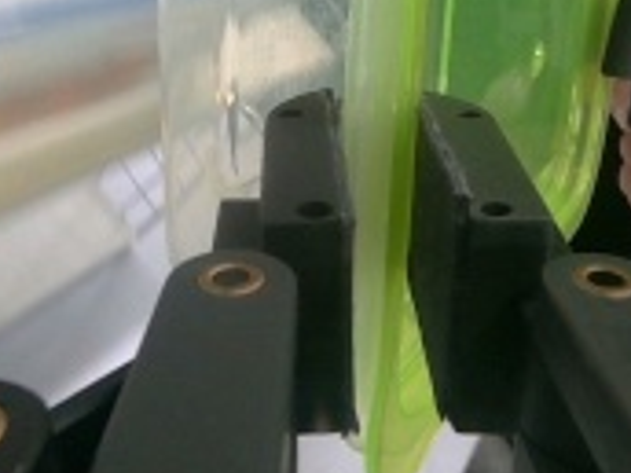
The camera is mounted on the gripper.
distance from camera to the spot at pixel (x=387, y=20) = 10.1 cm
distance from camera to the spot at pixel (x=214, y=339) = 6.8 cm
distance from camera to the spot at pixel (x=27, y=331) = 43.8 cm
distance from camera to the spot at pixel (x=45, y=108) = 51.1 cm
